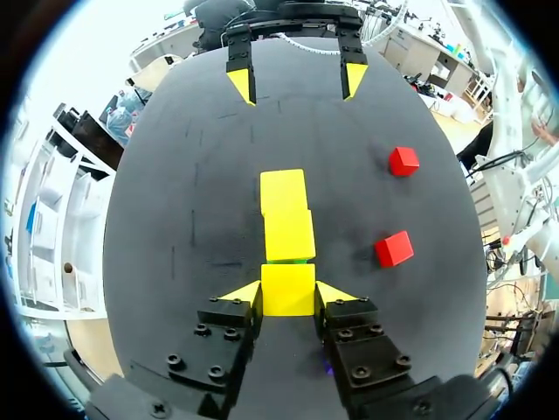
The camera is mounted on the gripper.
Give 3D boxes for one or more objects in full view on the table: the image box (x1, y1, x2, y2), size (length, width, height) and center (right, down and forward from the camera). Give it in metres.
red cube: [374, 231, 414, 268], [0.036, 0.031, 0.029], [0.125, 0.044, 0.173] m
red cube: [389, 147, 419, 177], [0.035, 0.032, 0.031], [0.168, -0.066, 0.206] m

